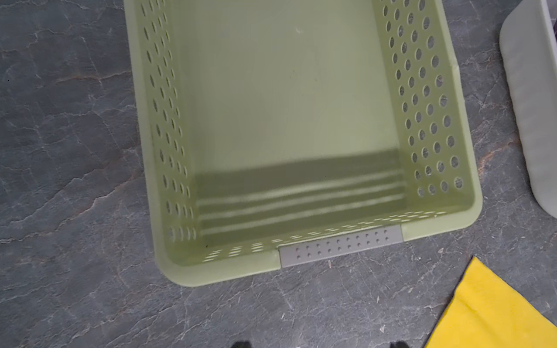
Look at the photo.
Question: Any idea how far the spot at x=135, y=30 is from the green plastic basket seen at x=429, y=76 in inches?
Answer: Approx. 8.1 in

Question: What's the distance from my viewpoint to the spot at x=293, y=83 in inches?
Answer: Approx. 10.9 in

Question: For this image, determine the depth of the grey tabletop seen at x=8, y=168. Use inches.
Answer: Approx. 10.0 in

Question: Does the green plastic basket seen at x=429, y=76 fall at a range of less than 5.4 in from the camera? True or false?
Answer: False

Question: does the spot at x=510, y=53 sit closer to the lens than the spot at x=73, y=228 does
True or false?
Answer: False

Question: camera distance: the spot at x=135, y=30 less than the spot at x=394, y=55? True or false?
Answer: True

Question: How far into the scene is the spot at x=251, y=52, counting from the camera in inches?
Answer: Approx. 11.0 in

